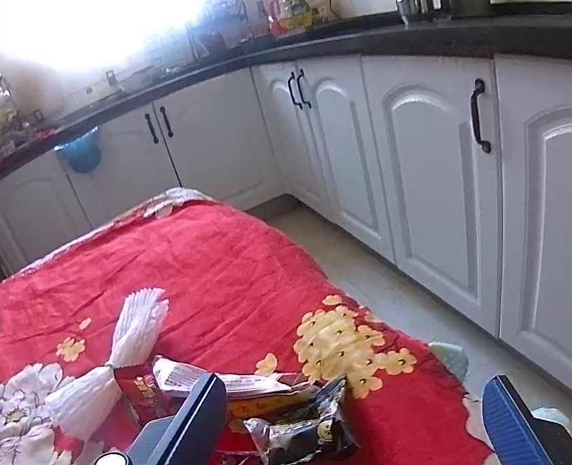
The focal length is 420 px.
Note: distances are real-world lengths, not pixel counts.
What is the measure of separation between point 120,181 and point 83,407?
142.7 cm

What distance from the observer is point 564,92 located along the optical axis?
44.0cm

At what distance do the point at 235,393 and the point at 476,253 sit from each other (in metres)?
0.686

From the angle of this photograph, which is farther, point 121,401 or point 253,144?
point 253,144

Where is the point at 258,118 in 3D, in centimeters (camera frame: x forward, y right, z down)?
(168.4, -12.3, -47.4)

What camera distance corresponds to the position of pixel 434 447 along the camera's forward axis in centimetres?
18.6

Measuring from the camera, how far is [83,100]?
1874 millimetres

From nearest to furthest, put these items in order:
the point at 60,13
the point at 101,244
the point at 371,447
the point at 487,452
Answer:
the point at 487,452
the point at 371,447
the point at 101,244
the point at 60,13

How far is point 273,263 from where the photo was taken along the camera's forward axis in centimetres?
38.0

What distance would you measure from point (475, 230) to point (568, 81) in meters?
0.383

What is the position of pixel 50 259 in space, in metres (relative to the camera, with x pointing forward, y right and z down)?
(0.623, -0.405, 0.034)

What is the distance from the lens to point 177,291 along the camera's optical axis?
40.5cm

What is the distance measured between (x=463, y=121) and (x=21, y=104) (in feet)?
6.477

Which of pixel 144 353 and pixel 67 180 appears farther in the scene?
pixel 67 180

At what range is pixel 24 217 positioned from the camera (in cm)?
143.4

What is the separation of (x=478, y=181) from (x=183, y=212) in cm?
50.6

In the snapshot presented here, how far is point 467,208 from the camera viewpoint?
74.5 cm

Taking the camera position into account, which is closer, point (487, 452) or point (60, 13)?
point (487, 452)

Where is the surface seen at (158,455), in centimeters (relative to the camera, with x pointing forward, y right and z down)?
(7.9, -3.0, 4.8)

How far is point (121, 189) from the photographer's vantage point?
156.0 centimetres

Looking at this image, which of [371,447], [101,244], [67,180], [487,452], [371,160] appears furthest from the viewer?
[67,180]

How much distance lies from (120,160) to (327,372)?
1488 millimetres

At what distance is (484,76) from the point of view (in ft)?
1.865
